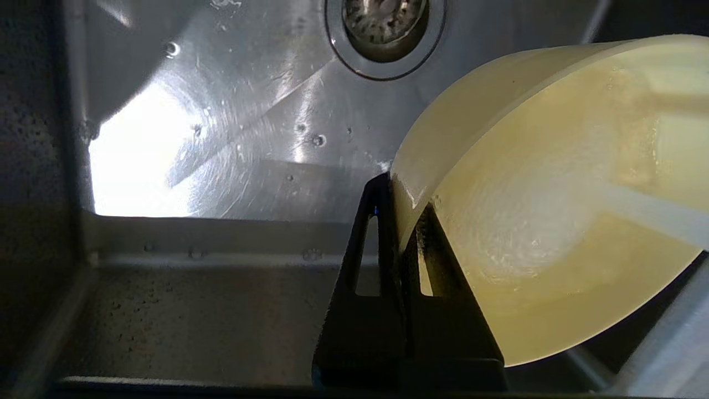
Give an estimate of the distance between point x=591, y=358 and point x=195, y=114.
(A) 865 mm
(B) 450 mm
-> (B) 450 mm
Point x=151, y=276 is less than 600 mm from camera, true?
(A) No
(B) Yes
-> (B) Yes
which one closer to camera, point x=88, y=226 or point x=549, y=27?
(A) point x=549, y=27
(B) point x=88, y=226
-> (B) point x=88, y=226
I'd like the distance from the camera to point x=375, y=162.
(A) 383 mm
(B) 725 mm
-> (A) 383 mm
